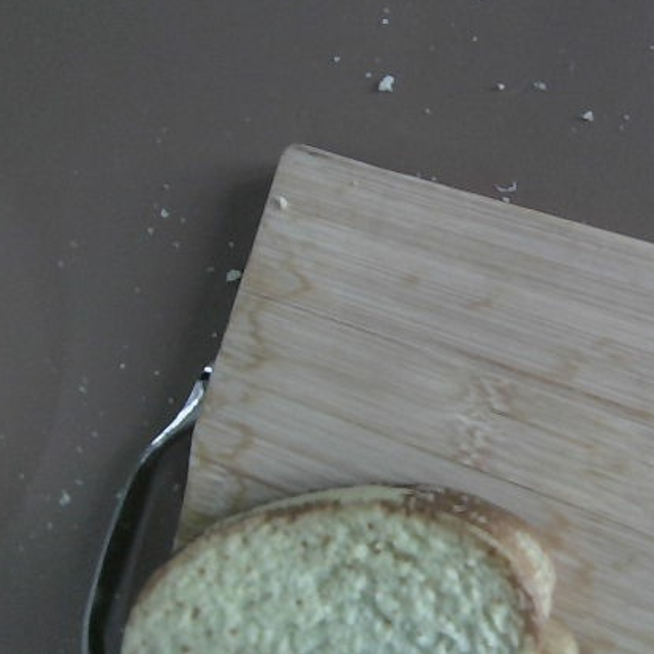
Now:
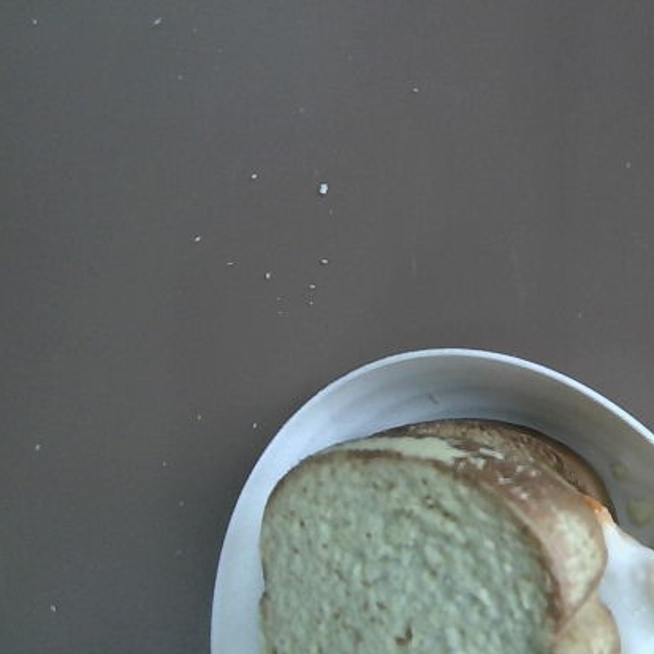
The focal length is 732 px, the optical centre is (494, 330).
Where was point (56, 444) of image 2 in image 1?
out of view
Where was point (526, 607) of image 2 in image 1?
moved
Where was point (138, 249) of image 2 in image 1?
out of view
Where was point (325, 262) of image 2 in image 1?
out of view
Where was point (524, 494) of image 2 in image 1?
moved
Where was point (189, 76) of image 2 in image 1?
out of view
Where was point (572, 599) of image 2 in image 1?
moved
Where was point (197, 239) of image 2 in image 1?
out of view
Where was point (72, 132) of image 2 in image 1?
out of view
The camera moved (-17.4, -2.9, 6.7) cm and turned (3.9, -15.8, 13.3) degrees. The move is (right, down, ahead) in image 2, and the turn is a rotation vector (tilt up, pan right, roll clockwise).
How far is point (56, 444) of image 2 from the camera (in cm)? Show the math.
Match in image 1: out of view, so can't triangulate
Depth by eye ≈ 37.1 cm
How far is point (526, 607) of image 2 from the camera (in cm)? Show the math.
Match in image 1: it moved, so can't triangulate
Depth by eye ≈ 14.4 cm
